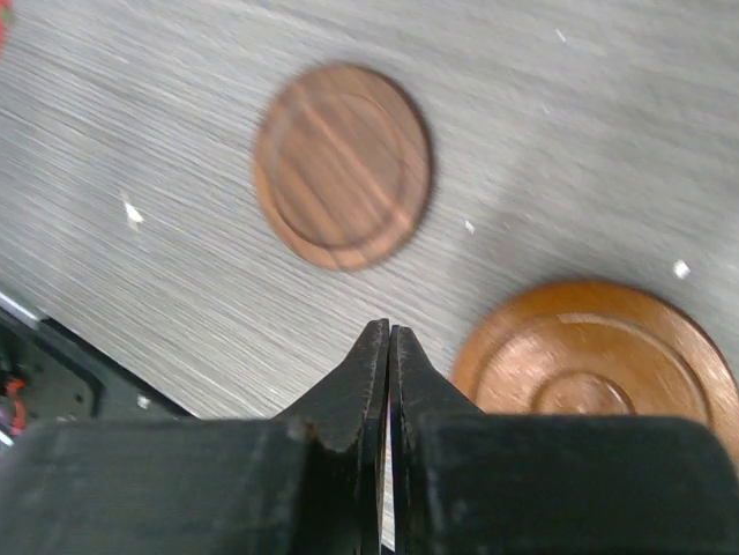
Question: How far is it from the spot at x=412, y=44 over to the spot at x=142, y=300? In cm, please.
Answer: 21.3 cm

Question: How far is it from the spot at x=673, y=209 over to the spot at x=566, y=41? In cm, please.
Answer: 7.3 cm

Question: How far is it from the spot at x=568, y=152 over to the spot at x=509, y=113? In cm, please.
Answer: 2.7 cm

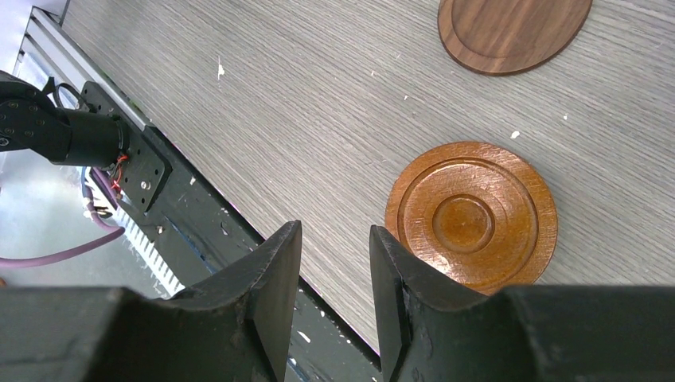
Question: How far is it from the spot at x=427, y=177 over to the spot at x=352, y=134? In cm, please.
Answer: 7.3 cm

Question: How far is it from the spot at x=348, y=281 over to the spot at x=402, y=172? In cm, please.
Answer: 10.1 cm

Question: How far is it from the spot at x=644, y=101 over to the spot at x=311, y=142? In cm, please.
Answer: 22.2 cm

